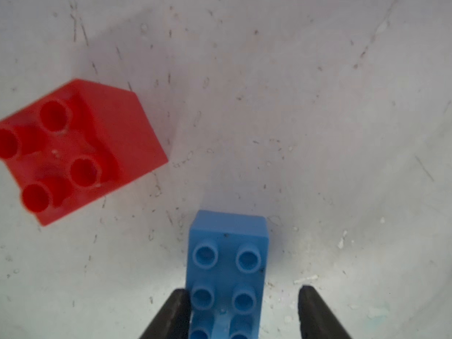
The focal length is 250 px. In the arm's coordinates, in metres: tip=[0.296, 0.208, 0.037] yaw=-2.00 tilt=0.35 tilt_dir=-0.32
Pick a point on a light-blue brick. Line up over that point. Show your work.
Light-blue brick: at (228, 246)
Spot straight below the gripper: (243, 301)
Error right in the picture: about -0.007 m
Error up in the picture: about 0.019 m
Picture right, in the arm's axes = (cos(yaw), sin(yaw)) = (cos(-2.00), sin(-2.00)) = (-0.416, -0.909)
Picture up, in the arm's axes = (-sin(yaw), cos(yaw)) = (0.909, -0.416)
Move = error right * picture right + error up * picture up = -0.007 * (-0.416, -0.909) + 0.019 * (0.909, -0.416) = (0.020, -0.002) m
Target = tip + move = (0.296, 0.208) + (0.020, -0.002) = (0.316, 0.206) m
Length of the move = sqrt(0.020^2 + (-0.002)^2) = 0.02010 m
Lined up before the move (within 0.02 m)? 0.02010 >= 0.02, so no
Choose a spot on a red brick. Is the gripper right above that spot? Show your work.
Red brick: at (74, 152)
Spot straight below the gripper: (243, 301)
Error right in the picture: about -0.051 m
Error up in the picture: about 0.055 m
Picture right, in the arm's axes = (cos(yaw), sin(yaw)) = (cos(-2.00), sin(-2.00)) = (-0.416, -0.909)
Picture up, in the arm's axes = (-sin(yaw), cos(yaw)) = (0.909, -0.416)
Move = error right * picture right + error up * picture up = -0.051 * (-0.416, -0.909) + 0.055 * (0.909, -0.416) = (0.071, 0.023) m
Target = tip + move = (0.296, 0.208) + (0.071, 0.023) = (0.367, 0.231) m
Length of the move = sqrt(0.071^2 + 0.023^2) = 0.075 m
Lined up (within 0.02 m)? 0.075 >= 0.02, so no
